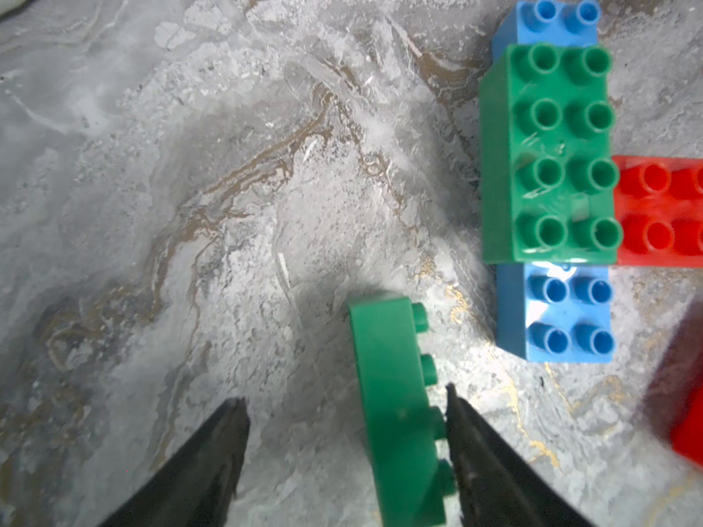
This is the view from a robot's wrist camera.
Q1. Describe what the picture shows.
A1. A gripper's two dark fingers are on either side of a green toy brick on a grey marbled surface, with joined green, blue and red bricks to the right.

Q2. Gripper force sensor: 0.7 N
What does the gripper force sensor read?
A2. The gripper force sensor reads 0.7 N.

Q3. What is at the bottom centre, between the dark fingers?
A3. It is a green toy brick lying on its side.

Q4. How far do you reckon the part-built red-green-blue brick pinwheel at (544, 150) is from the tabletop at (159, 229)? I need it in mm. Number only.
A4. 144

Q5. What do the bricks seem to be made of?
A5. Hard plastic

Q6. Depth to the part-built red-green-blue brick pinwheel at (544, 150), please. I need it in mm. Number only.
A6. 95

Q7. Pixel (15, 48) is how far from the camera? I need it in mm. Number only.
A7. 118

